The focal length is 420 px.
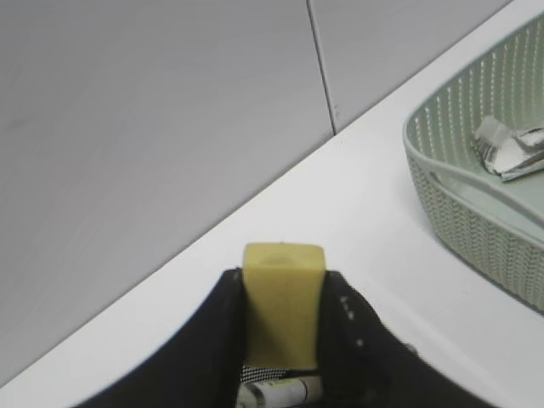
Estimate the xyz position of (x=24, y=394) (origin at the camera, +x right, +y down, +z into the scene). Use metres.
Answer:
(-0.169, 0.141, 0.287)

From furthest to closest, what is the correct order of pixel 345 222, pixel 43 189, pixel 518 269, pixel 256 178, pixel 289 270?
pixel 256 178 → pixel 345 222 → pixel 43 189 → pixel 518 269 → pixel 289 270

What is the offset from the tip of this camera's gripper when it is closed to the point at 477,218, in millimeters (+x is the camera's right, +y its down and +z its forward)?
(100, -20, 92)

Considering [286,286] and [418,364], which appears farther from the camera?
[286,286]

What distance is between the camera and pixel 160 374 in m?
0.070

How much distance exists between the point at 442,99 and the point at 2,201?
0.268 metres

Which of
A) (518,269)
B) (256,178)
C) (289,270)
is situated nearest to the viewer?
(289,270)

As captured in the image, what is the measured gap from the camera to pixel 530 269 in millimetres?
203

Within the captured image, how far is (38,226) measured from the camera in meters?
0.263

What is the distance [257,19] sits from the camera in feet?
0.947

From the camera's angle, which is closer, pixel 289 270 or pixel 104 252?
pixel 289 270

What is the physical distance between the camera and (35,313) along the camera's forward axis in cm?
29.0

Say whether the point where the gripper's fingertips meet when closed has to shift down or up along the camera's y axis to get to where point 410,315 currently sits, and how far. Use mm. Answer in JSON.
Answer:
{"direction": "down", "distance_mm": 42}

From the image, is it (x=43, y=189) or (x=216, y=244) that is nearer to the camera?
(x=43, y=189)

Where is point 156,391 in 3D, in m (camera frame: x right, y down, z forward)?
(-0.018, 0.031, 0.065)

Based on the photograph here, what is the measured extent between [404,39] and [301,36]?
4.97 inches

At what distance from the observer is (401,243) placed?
0.290 metres

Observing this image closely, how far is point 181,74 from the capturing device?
27.3 cm

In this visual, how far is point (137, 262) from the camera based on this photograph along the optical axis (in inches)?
12.66

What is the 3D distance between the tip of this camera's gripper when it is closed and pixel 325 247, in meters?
0.188

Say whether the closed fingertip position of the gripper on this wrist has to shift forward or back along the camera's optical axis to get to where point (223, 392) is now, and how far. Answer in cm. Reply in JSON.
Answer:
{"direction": "back", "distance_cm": 4.1}

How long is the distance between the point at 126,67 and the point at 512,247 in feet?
0.754

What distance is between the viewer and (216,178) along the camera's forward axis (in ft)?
1.085

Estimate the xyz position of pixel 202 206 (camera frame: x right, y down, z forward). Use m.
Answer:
(-0.056, 0.015, 0.335)

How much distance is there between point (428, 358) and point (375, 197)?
124 millimetres

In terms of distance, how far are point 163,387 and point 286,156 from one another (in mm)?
308

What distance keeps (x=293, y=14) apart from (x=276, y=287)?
0.822 ft
